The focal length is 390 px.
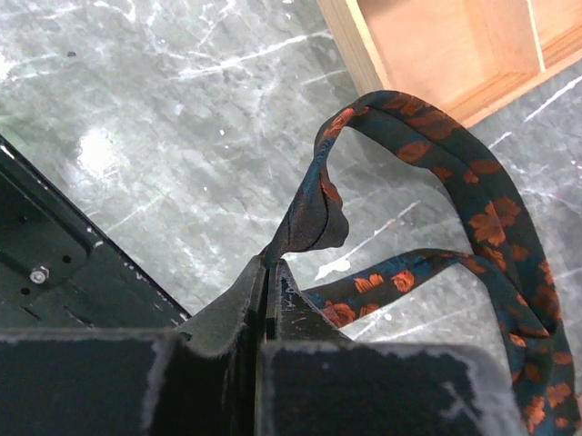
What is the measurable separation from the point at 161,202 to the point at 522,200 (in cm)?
30.2

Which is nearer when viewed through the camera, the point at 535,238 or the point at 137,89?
the point at 137,89

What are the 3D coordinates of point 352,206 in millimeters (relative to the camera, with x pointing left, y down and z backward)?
(-52, -10, -333)

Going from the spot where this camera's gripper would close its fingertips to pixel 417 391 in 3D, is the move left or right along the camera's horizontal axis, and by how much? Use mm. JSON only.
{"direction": "right", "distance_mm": 18}

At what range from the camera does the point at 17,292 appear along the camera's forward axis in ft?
0.934

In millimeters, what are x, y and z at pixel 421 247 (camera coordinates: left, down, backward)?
(-120, 27, -363)

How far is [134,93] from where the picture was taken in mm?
268

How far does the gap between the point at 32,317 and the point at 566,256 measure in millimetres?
501

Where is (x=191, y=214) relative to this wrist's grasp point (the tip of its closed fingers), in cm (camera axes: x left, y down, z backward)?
(7.0, -2.1, -15.6)

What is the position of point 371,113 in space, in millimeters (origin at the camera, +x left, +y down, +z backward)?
(-57, -74, -280)

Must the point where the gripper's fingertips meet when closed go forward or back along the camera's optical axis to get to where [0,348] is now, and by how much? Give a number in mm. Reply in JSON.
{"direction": "back", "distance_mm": 116}

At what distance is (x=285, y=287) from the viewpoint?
108 mm

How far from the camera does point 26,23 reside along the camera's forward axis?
0.241 metres

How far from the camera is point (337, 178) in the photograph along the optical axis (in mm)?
321

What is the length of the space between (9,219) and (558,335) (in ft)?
1.674

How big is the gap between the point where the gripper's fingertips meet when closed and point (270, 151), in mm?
168

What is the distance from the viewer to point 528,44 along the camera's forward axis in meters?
0.273

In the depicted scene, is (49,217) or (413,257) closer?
(49,217)

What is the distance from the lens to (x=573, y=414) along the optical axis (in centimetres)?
45.1

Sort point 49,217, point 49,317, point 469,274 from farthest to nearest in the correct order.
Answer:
point 469,274
point 49,317
point 49,217

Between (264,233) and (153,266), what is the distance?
9.3 cm

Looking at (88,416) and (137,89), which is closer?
(88,416)

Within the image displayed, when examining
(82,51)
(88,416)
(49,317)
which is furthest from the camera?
(49,317)

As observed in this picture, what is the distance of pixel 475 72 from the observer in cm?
31.2

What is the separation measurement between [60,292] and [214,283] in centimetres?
11.7

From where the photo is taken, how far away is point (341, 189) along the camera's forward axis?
0.325 m

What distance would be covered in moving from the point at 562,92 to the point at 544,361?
0.281 metres
